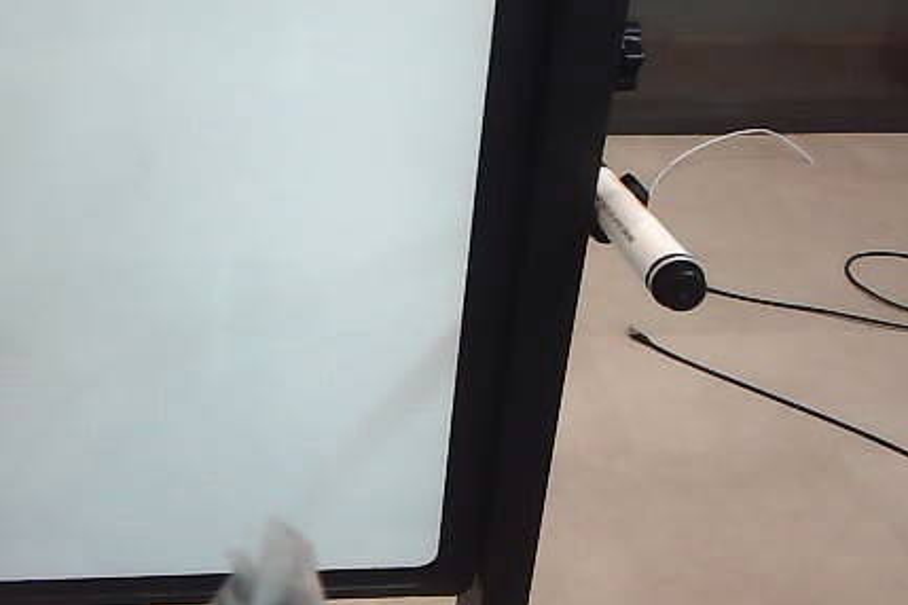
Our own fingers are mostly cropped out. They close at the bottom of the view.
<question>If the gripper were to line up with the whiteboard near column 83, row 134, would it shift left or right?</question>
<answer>Left</answer>
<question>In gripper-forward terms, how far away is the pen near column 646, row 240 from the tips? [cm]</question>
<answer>17.4 cm</answer>
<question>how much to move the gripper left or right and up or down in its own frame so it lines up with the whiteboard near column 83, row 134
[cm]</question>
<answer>Left 7.8 cm / down 5.4 cm</answer>
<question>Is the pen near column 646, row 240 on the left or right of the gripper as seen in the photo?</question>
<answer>Right</answer>
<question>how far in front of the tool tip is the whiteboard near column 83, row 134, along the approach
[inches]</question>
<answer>8.1 in</answer>
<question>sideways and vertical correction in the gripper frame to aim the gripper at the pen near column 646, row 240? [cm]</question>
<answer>Right 9.2 cm / down 7.0 cm</answer>
